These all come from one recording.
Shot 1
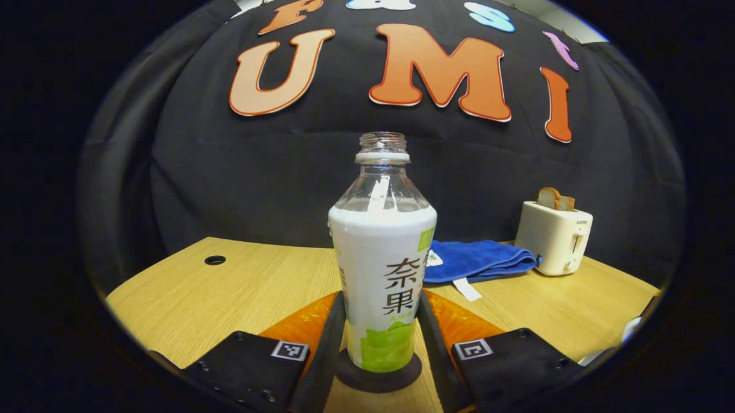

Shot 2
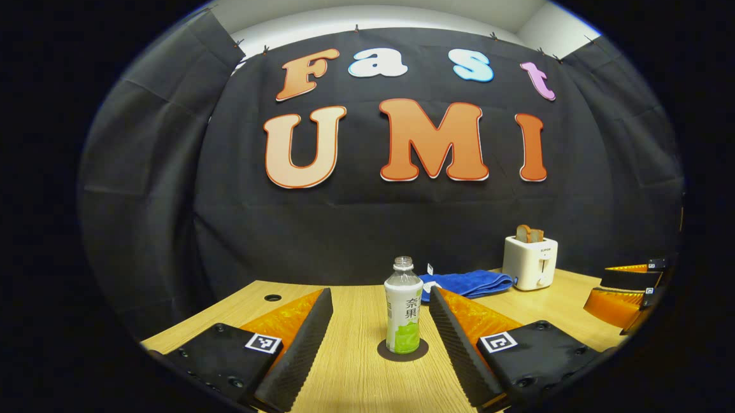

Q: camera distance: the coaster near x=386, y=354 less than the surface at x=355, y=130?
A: Yes
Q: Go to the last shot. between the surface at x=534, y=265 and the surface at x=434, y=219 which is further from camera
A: The surface at x=434, y=219
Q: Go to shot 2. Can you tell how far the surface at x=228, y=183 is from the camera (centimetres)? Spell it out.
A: Sixty-three centimetres
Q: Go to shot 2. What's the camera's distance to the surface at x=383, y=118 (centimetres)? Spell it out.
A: Sixty centimetres
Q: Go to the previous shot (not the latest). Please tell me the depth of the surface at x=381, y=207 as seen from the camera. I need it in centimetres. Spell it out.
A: Nine centimetres
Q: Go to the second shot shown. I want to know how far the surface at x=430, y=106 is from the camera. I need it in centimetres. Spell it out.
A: Fifty-nine centimetres
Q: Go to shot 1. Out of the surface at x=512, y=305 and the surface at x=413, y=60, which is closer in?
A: The surface at x=512, y=305
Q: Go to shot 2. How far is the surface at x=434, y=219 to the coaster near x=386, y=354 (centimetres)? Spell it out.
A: Forty-six centimetres
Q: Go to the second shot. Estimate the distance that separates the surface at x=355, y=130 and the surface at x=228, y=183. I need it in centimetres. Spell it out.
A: Fifty-one centimetres
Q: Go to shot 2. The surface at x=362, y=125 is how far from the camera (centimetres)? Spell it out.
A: Sixty-one centimetres
